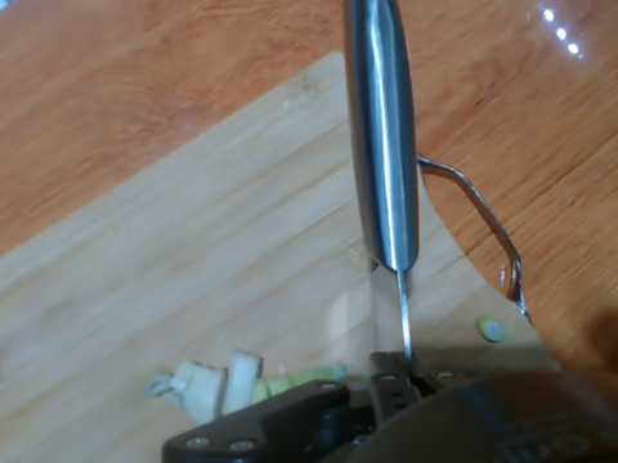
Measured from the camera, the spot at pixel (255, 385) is 29.2cm away.
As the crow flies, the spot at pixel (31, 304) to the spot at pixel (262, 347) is 12.2cm.
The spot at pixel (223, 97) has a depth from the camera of 33.2cm.
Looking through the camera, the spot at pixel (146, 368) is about 29.8cm away.
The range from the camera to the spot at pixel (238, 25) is 33.8cm.
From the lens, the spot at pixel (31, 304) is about 30.1cm away.
